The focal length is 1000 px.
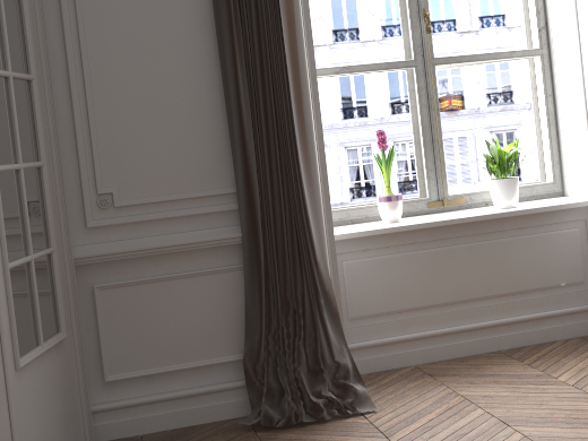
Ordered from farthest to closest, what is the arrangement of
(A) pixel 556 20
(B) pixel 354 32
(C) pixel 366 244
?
(B) pixel 354 32 → (A) pixel 556 20 → (C) pixel 366 244

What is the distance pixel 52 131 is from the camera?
4.03m

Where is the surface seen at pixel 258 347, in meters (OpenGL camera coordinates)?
(-0.15, -0.53, -4.26)

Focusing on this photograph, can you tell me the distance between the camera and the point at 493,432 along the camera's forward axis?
3729 millimetres

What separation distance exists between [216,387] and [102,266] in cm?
71

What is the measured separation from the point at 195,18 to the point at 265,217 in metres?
0.90

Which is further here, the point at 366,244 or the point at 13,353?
the point at 366,244

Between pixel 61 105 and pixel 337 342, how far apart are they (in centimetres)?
153

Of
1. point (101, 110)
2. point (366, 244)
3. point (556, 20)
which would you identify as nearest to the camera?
point (101, 110)

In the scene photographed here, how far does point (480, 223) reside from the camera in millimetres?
4941

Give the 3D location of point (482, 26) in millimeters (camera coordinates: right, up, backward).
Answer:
(1553, 1599, -8090)

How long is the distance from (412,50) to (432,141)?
20.0 inches

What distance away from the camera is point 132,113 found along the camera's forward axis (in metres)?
4.23

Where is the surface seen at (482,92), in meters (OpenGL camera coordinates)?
(1.56, 1.06, -8.14)

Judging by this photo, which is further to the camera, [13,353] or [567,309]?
[567,309]

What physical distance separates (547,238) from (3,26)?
2826 millimetres

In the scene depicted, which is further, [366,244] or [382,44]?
[382,44]

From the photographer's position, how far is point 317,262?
4.34 meters

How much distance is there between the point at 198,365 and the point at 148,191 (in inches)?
30.4

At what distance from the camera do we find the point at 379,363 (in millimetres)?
4864

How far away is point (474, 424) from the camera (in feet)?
12.6

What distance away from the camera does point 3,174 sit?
3.52 metres

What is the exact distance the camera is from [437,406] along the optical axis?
164 inches
